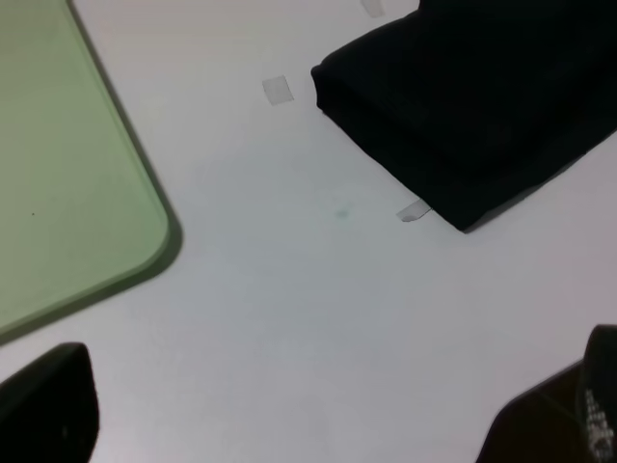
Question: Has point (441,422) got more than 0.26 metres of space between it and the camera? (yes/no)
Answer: yes

